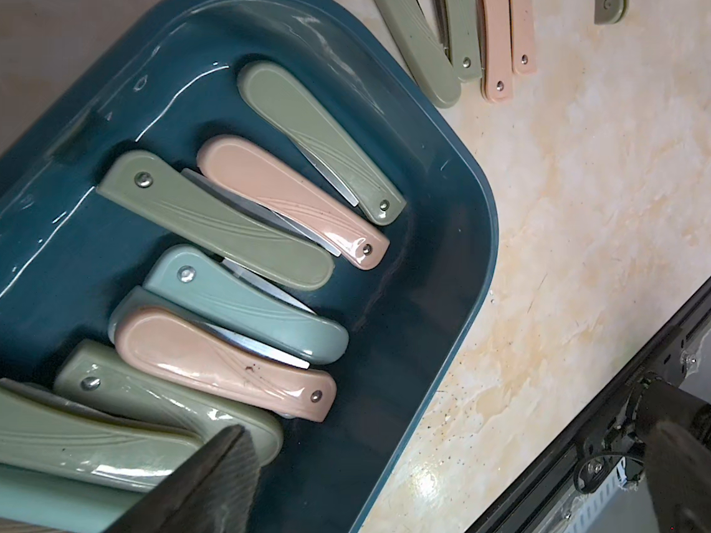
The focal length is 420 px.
The distance between the lens and the surface at (407, 155) is 0.21 m.
The distance between the lens and the surface at (100, 35) is 0.17 m.
The distance between the lens and the surface at (294, 477) is 0.23 m.
The distance between the lens and the surface at (474, 467) is 0.33 m.
The distance between the lens and the surface at (685, 445) is 0.07 m.
The distance between the lens and the surface at (447, 185) is 0.20 m.
The surface at (447, 185) lies at a distance from the surface at (474, 467) of about 0.23 m.
